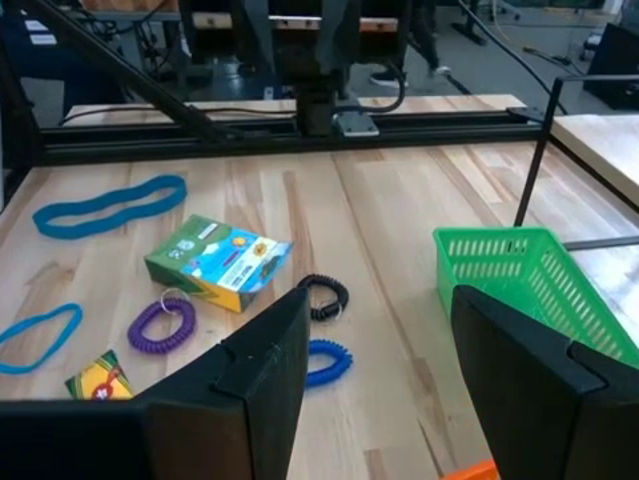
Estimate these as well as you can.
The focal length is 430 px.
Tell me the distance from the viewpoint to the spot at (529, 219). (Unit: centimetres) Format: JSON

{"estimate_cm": 49.1}

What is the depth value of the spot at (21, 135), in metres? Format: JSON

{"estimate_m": 0.525}

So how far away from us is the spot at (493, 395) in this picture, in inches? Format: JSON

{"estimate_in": 3.2}

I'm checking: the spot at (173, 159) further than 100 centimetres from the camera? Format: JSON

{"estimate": false}

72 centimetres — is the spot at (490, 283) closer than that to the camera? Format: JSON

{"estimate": true}

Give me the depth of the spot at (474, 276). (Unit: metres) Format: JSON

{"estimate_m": 0.400}

